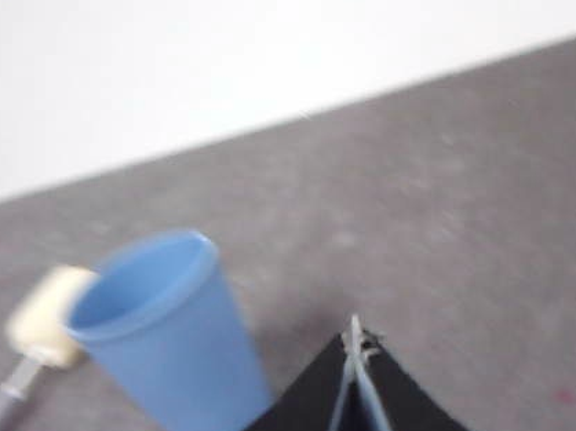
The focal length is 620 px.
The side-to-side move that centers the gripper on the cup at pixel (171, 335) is three inches left.
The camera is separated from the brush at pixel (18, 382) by eighteen inches.
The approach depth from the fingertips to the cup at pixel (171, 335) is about six inches.
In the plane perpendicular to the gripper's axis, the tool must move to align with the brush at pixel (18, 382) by ten inches left and eight inches down.
